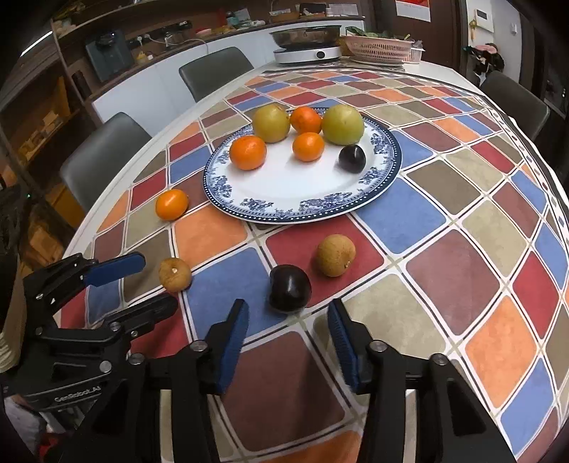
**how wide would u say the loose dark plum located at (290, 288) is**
about 25 mm

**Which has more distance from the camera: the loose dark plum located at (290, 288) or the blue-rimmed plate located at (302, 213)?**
the blue-rimmed plate

